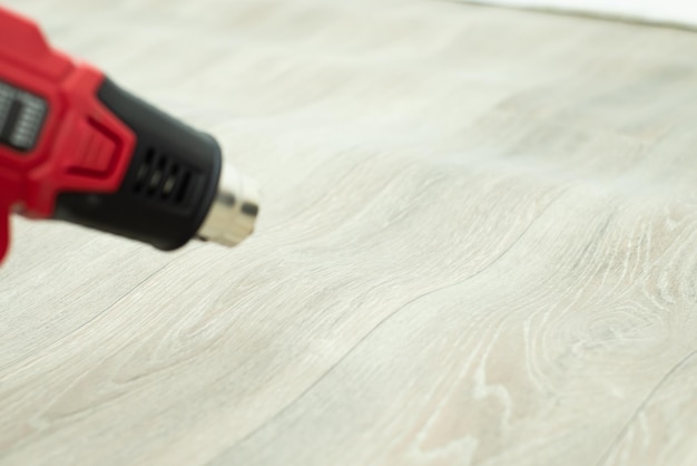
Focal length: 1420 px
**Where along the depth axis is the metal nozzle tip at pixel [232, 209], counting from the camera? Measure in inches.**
about 26.3 inches

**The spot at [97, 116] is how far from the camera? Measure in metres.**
about 0.625 metres

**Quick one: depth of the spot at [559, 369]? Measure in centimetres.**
about 68.5 centimetres

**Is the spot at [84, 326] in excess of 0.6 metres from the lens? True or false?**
true

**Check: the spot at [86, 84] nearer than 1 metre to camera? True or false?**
true

